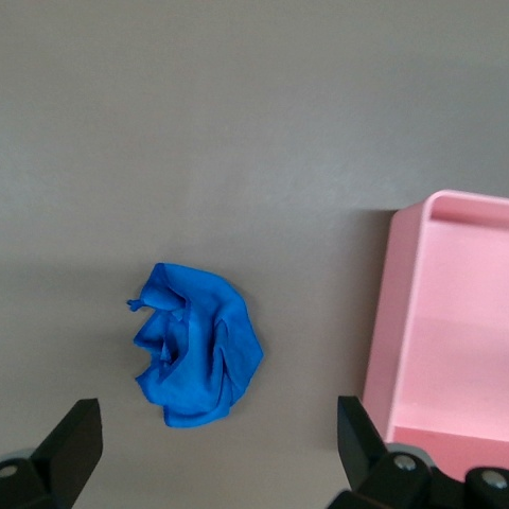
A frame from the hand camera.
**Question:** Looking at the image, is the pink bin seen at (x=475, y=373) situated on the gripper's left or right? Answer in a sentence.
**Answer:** To center on the pink bin seen at (x=475, y=373), the arm must translate right.

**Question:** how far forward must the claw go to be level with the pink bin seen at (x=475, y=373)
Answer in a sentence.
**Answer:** The pink bin seen at (x=475, y=373) lies ahead of the gripper tips, along the gripper axis, by 24cm.

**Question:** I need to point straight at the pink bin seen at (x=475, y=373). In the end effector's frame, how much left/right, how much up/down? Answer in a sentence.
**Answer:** The in-plane displacement from the gripper axis to the pink bin seen at (x=475, y=373) amounts to 25cm to the right and 9cm down.

